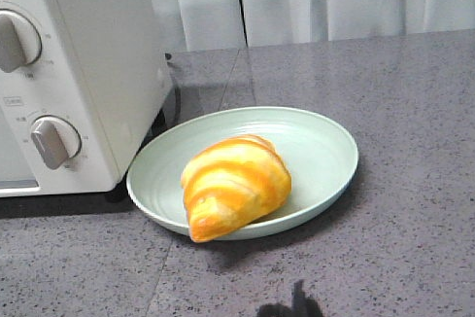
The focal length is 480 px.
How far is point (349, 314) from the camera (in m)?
0.297
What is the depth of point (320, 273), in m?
0.328
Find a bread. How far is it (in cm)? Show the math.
Position in the image: (237, 181)
Edges: (184, 207), (281, 159)
Size in pixels = sqrt((281 - 184)**2 + (207 - 159)**2) = 108 px
Physical size ~ 7.8 cm
Depth = focal length * physical size / size in pixels = 480 * 7.8 / 108 = 34.7 cm
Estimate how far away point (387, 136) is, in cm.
47.0
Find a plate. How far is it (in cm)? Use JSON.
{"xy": [317, 149], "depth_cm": 44.3}
